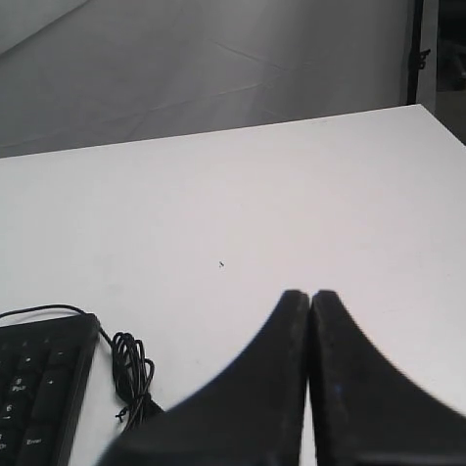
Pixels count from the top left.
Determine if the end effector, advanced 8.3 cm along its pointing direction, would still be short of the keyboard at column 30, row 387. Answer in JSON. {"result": true}
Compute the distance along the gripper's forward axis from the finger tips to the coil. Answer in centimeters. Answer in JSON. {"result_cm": 17.6}
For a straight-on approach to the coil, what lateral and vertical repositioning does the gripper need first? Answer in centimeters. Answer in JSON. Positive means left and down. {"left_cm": 11.7, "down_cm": 14.9}
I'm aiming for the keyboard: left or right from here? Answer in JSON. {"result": "left"}
